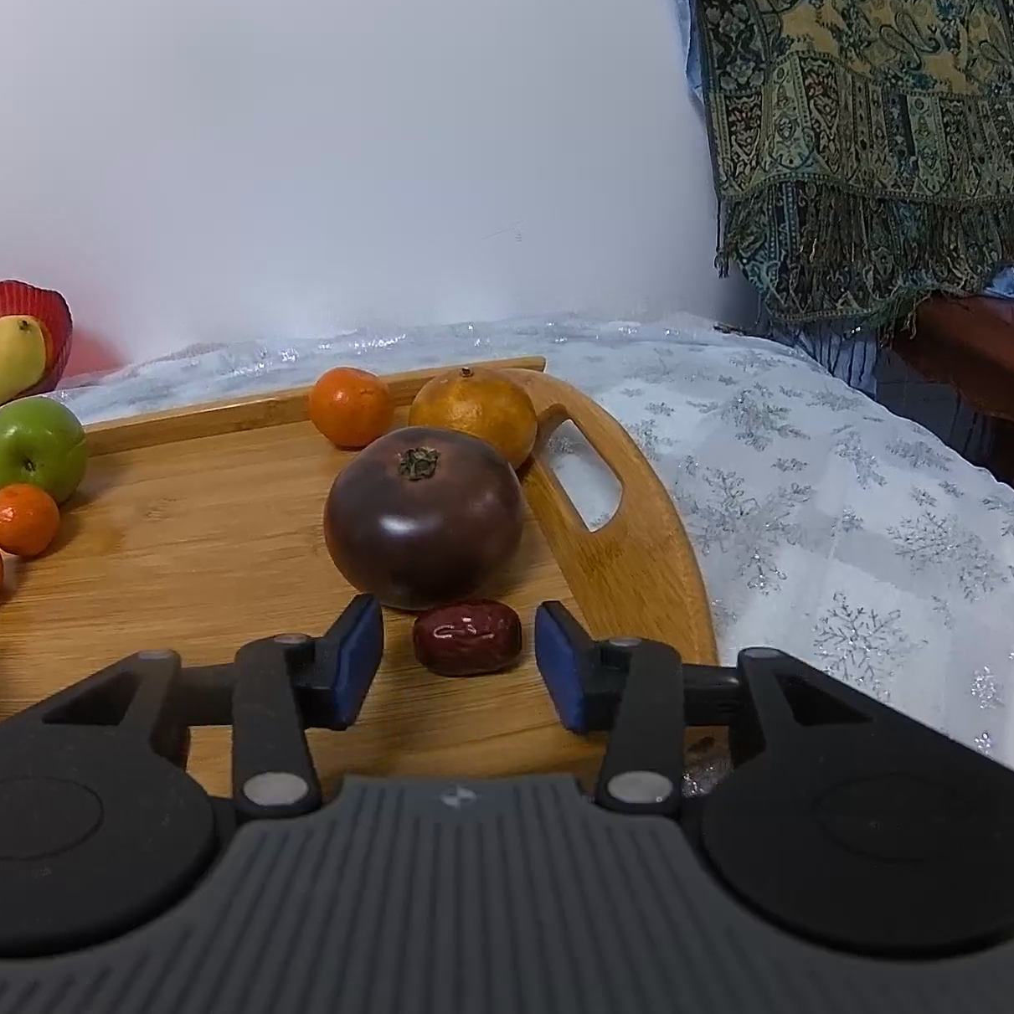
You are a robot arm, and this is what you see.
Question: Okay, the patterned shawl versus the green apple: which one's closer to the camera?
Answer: green apple

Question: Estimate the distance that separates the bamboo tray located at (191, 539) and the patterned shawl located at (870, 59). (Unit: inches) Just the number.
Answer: 30.5

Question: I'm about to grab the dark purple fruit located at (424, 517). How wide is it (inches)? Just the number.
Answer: 2.4

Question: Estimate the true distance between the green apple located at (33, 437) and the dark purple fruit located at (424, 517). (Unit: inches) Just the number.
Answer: 8.2

